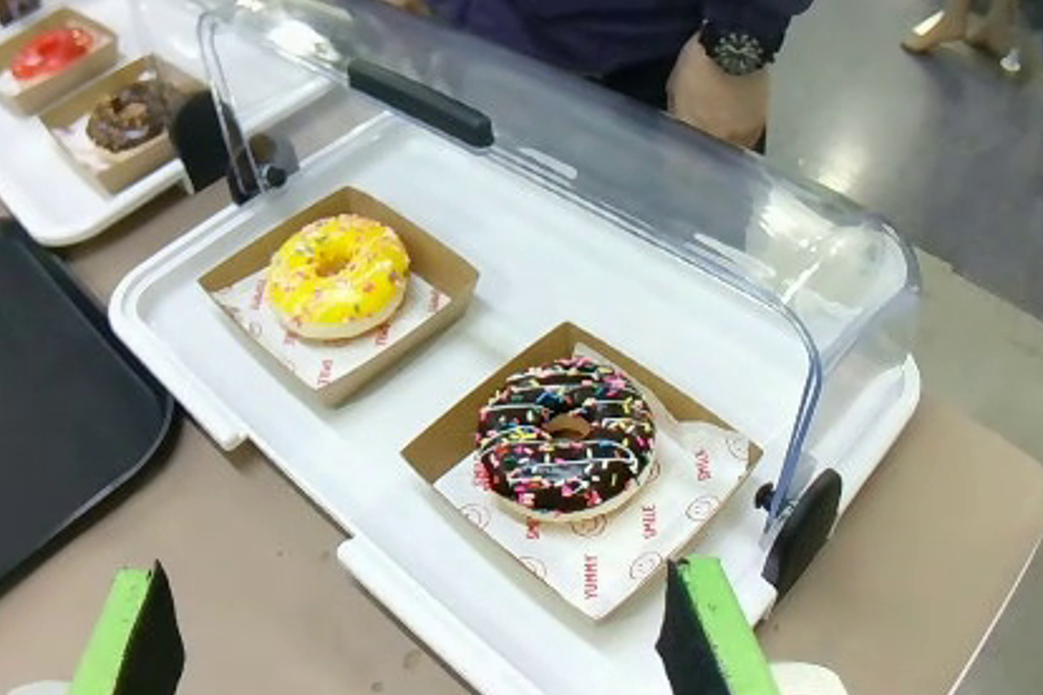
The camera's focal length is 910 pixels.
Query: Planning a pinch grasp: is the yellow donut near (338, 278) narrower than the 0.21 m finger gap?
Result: yes
